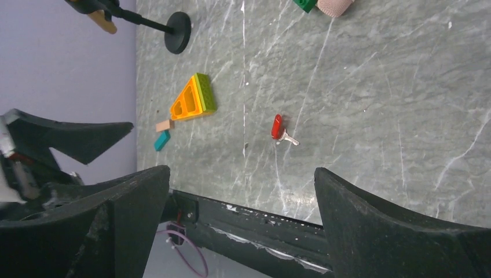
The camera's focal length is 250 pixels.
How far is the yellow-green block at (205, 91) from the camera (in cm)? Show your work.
Actual size ≈ 9.9 cm
Opposite edges: (201, 73), (210, 113)
Size in the image = √((210 - 201)² + (113 - 73)²) = 41 px
Depth = focal length · actual size / size in the image = 250 · 9.9 / 41 = 60.4 cm
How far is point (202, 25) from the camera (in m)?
0.62
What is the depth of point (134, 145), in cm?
89.4
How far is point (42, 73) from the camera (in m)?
0.70
